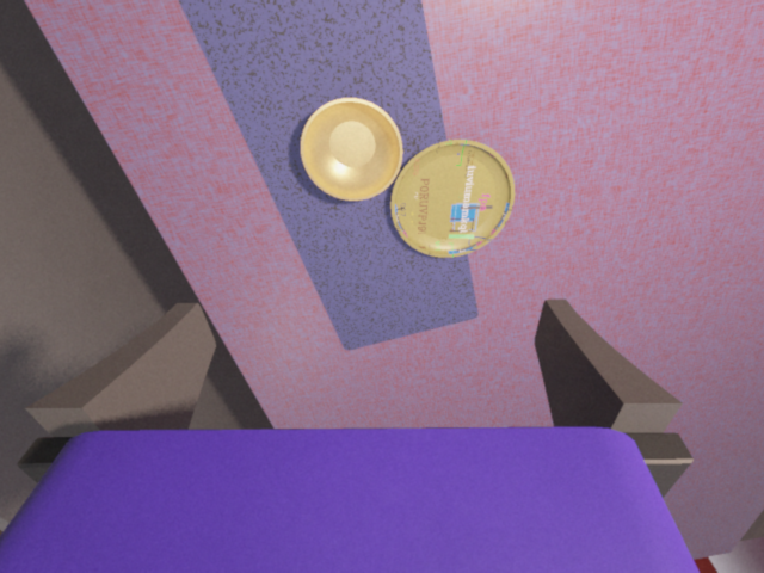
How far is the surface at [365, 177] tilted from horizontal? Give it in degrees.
Around 37°.
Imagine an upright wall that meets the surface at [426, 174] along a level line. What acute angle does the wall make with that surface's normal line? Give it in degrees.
Around 0°.
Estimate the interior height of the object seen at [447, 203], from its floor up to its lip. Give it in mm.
Around 12 millimeters.
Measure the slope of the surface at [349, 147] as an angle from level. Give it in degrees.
Around 0°.
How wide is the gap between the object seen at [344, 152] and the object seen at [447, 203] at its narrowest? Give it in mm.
Around 11 millimeters.
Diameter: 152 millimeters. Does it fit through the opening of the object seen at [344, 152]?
No.
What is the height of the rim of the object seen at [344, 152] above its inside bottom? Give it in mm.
Around 28 millimeters.
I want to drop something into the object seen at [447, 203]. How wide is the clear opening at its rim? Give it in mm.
Around 139 millimeters.
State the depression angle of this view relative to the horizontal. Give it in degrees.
Around 55°.
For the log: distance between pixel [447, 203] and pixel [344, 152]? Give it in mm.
Around 135 millimeters.
